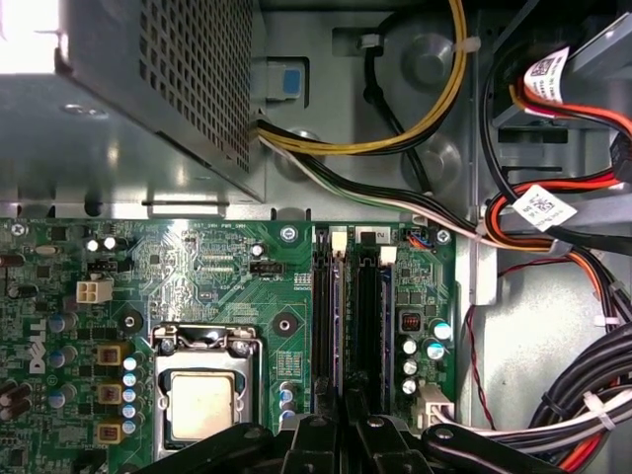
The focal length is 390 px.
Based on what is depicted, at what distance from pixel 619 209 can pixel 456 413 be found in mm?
130

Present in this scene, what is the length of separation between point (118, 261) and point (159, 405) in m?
0.071

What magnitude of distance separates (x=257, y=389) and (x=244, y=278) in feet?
0.171

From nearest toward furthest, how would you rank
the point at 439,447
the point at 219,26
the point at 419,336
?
the point at 439,447, the point at 219,26, the point at 419,336

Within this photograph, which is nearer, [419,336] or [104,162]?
[104,162]

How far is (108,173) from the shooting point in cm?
11.6

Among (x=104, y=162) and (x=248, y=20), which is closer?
(x=104, y=162)

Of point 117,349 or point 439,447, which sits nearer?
point 439,447

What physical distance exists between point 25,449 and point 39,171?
0.154 metres

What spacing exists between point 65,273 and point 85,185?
0.232 ft

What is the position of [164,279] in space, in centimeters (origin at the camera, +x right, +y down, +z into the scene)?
(-7.2, 1.8, 18.8)

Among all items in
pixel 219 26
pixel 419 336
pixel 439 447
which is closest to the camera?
pixel 439 447

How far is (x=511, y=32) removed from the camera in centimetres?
16.9

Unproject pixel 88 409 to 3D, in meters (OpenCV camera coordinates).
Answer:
(-0.109, 0.081, 0.187)

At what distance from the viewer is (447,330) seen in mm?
176

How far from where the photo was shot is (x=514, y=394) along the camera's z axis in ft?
0.637

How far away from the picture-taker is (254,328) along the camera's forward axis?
0.184 m

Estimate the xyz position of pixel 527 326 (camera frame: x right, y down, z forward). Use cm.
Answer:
(10.7, 4.2, 19.5)

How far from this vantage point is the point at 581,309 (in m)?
0.196

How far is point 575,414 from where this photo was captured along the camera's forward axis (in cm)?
13.3

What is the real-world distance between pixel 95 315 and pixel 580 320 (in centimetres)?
24.0

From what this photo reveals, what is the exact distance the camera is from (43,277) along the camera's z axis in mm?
189

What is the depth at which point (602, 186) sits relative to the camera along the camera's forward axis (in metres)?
0.119
